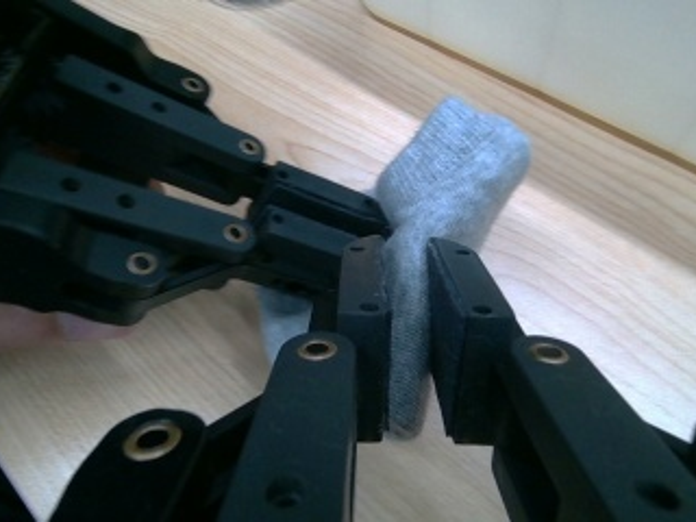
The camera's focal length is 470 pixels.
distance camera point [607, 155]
Approximately 6.9 inches.
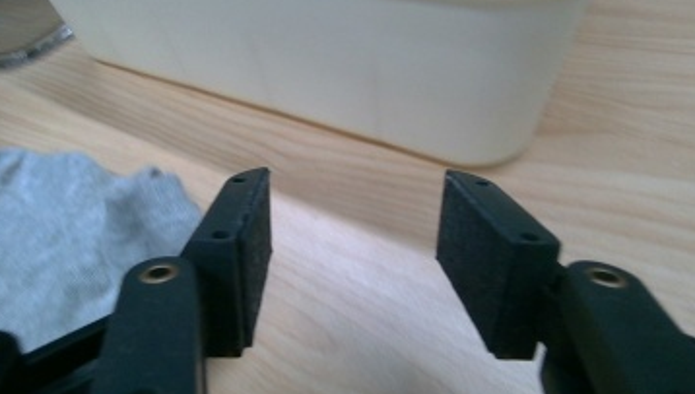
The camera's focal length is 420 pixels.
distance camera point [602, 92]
Approximately 7.8 inches.
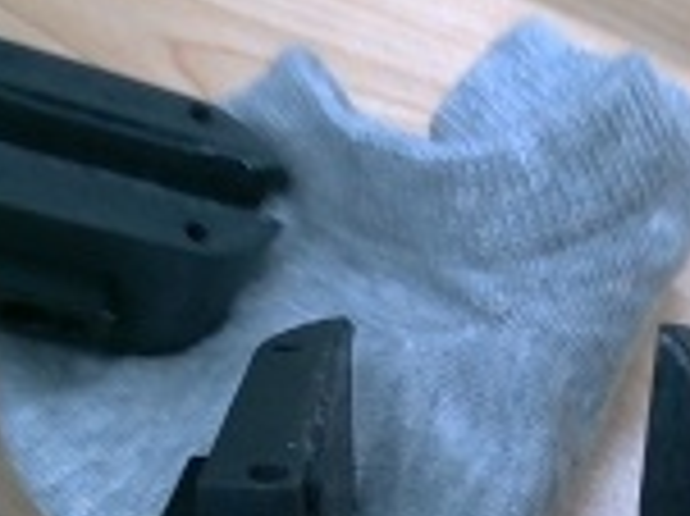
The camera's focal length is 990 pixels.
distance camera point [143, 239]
Approximately 3.9 inches.
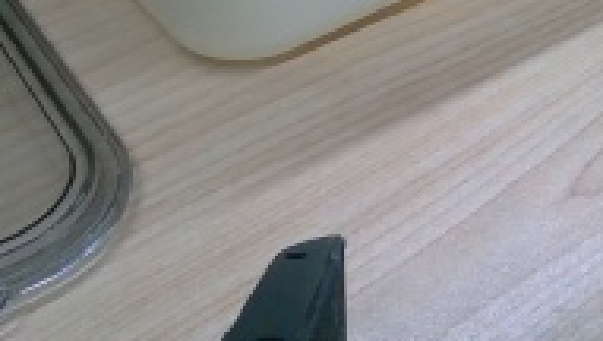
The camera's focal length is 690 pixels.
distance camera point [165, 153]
Approximately 7.1 inches.
